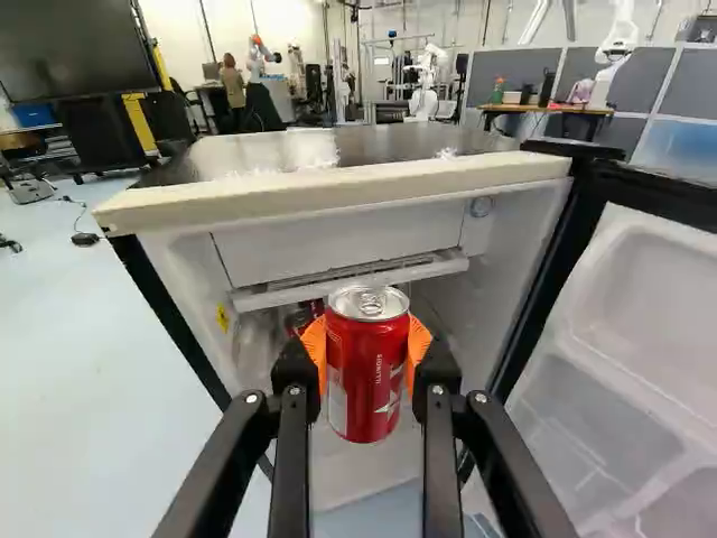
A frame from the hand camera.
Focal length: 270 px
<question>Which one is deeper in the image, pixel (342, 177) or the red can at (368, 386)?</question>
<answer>Pixel (342, 177).</answer>
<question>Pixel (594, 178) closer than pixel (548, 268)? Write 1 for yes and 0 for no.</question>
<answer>1</answer>
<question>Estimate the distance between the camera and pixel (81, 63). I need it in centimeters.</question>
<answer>256.0 cm.</answer>
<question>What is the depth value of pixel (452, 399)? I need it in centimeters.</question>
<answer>12.6 cm.</answer>
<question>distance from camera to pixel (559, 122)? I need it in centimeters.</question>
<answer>268.5 cm.</answer>
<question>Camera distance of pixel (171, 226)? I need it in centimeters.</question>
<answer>22.0 cm.</answer>
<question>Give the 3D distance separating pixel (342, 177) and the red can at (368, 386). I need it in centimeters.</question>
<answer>17.3 cm.</answer>
